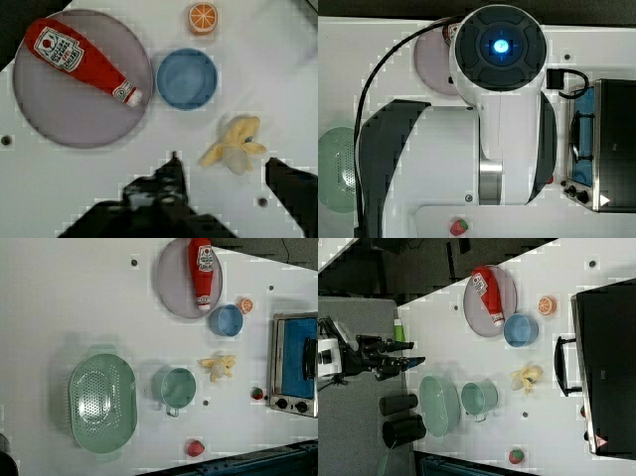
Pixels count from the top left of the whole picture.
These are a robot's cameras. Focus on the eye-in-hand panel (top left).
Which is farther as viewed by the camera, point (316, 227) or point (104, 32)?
point (104, 32)

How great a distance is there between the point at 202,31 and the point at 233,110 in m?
0.152

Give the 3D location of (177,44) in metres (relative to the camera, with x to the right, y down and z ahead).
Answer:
(0.033, -0.137, 0.555)

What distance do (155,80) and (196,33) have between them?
0.379ft

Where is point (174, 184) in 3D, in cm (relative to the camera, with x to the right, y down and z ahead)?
(0.6, 2.7, 12.7)

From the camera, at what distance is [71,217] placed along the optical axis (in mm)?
570

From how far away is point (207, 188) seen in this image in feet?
1.799

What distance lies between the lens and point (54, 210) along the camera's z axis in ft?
1.873

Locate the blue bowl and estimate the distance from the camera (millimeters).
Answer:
[187,77], 549 millimeters

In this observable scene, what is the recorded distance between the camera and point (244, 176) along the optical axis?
1.792ft

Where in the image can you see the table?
[75, 188]

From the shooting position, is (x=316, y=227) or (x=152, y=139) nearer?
(x=316, y=227)

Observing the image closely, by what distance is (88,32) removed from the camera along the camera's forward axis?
1.811 ft

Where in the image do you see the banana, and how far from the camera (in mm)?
[236,145], 548 mm

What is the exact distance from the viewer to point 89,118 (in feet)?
1.846

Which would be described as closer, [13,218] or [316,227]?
[316,227]

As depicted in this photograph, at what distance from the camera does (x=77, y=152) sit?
56.8 centimetres

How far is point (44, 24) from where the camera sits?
50.7cm

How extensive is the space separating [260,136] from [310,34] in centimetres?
20.8

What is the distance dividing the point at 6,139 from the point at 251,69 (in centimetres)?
46.7
